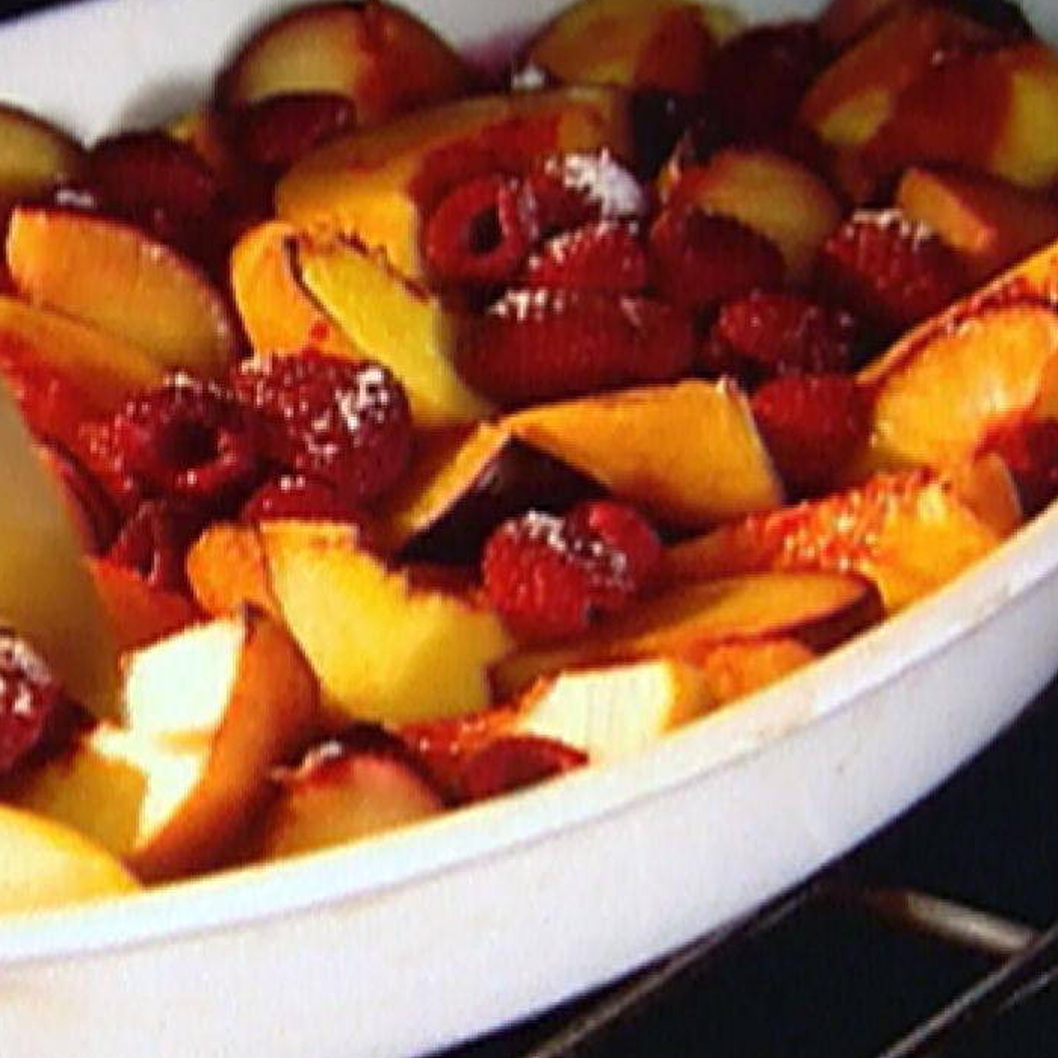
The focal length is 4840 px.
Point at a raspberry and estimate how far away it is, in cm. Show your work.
Pixel: (572, 345)
Edge pixels: (457, 352), (691, 336)
Size in the image = sqrt((691 - 457)**2 + (352 - 336)**2) = 235 px
Real size ~ 3.3 cm
Depth = focal length * real size / size in the image = 4840 * 3.3 / 235 = 68.0 cm
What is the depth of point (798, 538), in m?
0.647
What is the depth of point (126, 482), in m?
0.679
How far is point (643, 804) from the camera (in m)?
0.564
